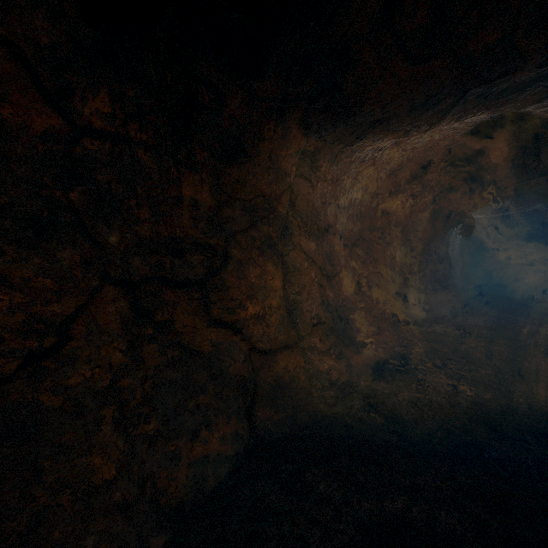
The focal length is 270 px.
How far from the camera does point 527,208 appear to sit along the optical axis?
1306 centimetres

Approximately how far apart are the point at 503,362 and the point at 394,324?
2479 millimetres

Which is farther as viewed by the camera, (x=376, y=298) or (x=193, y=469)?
(x=376, y=298)

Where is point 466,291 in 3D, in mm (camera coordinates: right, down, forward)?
(10825, 988, 15430)

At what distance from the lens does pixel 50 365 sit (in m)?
2.43

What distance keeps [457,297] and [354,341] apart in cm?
858

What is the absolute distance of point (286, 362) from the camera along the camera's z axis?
4.42 meters

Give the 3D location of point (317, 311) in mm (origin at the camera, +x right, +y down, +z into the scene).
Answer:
(875, 754, 5547)

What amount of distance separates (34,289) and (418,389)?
5.59 metres

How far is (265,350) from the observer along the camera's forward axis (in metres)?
4.33

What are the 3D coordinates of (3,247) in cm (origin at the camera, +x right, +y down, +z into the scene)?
(-229, -23, 232)

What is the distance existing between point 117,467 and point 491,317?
13286mm

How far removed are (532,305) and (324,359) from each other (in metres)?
14.1

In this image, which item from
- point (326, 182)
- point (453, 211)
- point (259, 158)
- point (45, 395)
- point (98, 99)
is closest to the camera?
point (45, 395)

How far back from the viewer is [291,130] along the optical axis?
4016 mm

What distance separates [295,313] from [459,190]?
6.59m

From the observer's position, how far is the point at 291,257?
5.47 m

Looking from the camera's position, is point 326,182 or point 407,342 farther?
point 407,342

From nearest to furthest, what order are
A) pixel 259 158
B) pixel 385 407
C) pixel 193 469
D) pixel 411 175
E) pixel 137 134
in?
pixel 137 134, pixel 193 469, pixel 259 158, pixel 385 407, pixel 411 175

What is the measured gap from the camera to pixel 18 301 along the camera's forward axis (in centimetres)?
240

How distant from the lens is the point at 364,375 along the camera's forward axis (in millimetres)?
5488

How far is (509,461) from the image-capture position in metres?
3.39

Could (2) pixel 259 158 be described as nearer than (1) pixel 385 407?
Yes
